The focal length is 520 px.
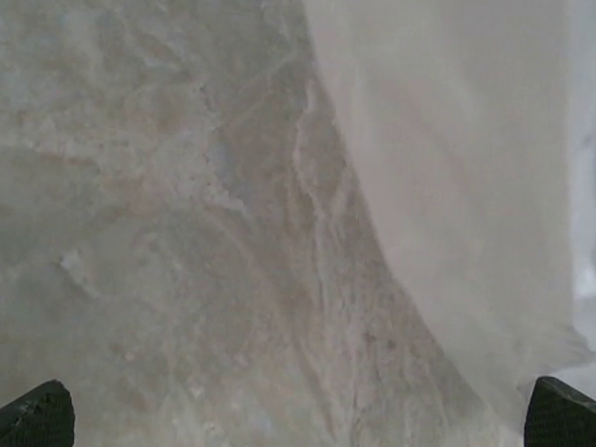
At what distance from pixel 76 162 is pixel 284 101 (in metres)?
0.122

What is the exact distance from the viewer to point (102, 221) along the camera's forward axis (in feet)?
0.709

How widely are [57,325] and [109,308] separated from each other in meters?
0.020

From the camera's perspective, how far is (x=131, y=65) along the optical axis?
0.256m

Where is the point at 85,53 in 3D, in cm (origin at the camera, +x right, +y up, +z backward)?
(-10.2, 8.1, -24.7)

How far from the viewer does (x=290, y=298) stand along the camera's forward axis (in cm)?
24.3

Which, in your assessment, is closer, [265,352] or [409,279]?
[265,352]

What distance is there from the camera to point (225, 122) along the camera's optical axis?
270 mm

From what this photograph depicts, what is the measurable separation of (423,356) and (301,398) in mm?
76

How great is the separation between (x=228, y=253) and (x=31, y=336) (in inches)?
3.46

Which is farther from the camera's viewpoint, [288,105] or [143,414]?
[288,105]

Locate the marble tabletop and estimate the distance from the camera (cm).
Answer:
[109,214], 21.9 cm

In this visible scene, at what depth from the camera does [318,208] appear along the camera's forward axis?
0.275 metres

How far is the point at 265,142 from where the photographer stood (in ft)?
0.908

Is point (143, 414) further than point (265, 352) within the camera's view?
No

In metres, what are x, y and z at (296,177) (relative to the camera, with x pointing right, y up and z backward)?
(-0.001, 0.024, -0.276)

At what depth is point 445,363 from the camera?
272 mm

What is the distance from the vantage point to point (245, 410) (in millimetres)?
211
